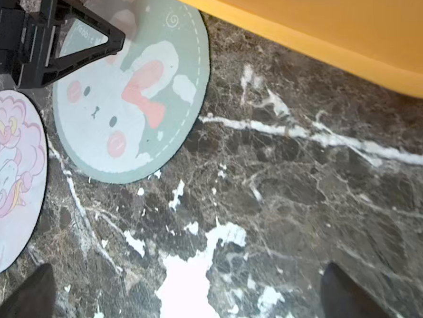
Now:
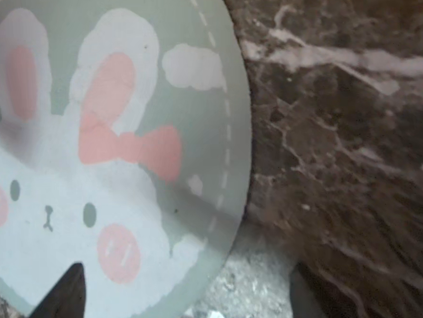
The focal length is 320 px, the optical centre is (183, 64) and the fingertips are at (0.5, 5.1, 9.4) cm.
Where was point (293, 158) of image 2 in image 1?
[322, 196]
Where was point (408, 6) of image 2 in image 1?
[387, 121]
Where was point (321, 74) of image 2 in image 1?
[340, 150]
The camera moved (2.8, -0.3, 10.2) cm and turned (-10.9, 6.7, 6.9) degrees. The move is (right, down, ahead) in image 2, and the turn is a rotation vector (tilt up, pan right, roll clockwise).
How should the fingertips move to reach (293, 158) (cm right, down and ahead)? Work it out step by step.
Match in image 1: (322, 196)
Lens distortion: small, but non-square pixels can throw off triangulation
Estimated depth ≈ 10.6 cm
Right of the camera ≈ 3.6 cm
Down from the camera ≈ 2.9 cm
Offset = (right, down, depth) - fingertips = (3.6, 2.9, 10.6) - (0.5, 5.1, 9.4) = (3.1, -2.2, 1.2) cm
Between the fingers? no
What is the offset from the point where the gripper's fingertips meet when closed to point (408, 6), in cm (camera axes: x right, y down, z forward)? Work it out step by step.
Match in image 1: (387, 121)
Lens distortion: small
Corrected for the turn = (387, 121) rotated by (10.9, -6.7, -6.9) degrees = (338, 37)
Parallax in x = 338 - 408 = -70 px
Pixels from centre = 338 - 183 = 155 px
Depth = (focal length · move right - pixels from centre · move ahead) / parallax = (320 · 2.8 - 155 · 10.2) / (-70) = (896 - 1581) / (-70) = -685 / (-70) = 9.8 cm
Right of the camera = (x - centre x) · depth / focal length = (408 - 183) · 9.8 / 320 = 6.9 cm
Down from the camera = (y - centre y) · depth / focal length = (6 - 64) · 9.8 / 320 = -1.8 cm
Offset = (right, down, depth) - fingertips = (6.9, -1.8, 9.8) - (0.5, 5.1, 9.4) = (6.4, -6.9, 0.4) cm
Between the fingers? no
